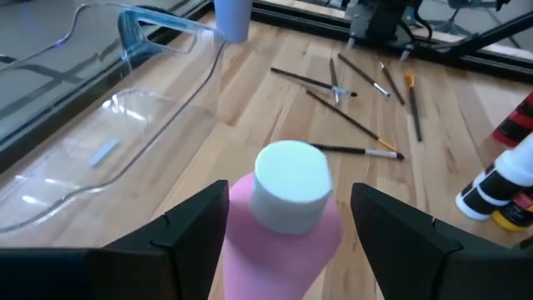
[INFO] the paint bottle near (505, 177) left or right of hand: right
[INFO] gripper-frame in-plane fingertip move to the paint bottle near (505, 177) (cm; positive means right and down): (+21, +5)
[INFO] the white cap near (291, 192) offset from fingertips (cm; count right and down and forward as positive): (+0, -1, -2)
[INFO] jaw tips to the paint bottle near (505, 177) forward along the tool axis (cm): 12
